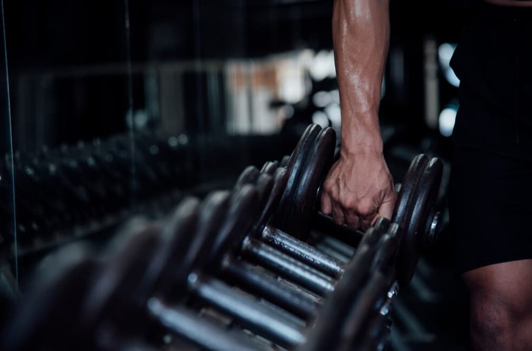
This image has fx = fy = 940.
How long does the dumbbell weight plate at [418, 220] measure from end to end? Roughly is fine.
0.2 m.
